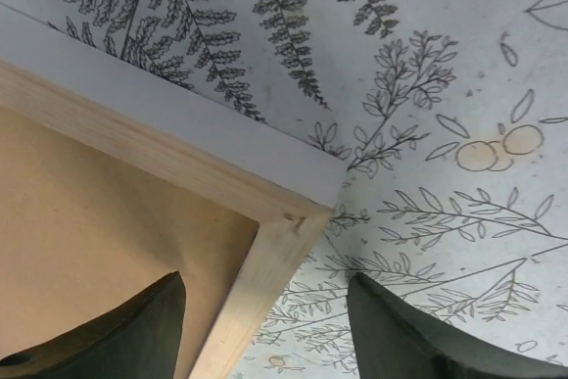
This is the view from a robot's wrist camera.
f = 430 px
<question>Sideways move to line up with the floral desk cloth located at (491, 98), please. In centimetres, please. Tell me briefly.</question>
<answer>Close to 5.1 centimeters right.</answer>
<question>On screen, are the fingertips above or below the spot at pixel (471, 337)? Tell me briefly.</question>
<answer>The fingertips appear above the spot at pixel (471, 337) in the picture.</answer>
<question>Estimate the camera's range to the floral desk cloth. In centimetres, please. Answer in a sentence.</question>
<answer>Its depth is about 9.5 centimeters.</answer>
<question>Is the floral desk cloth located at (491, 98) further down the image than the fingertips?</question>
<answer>No.</answer>
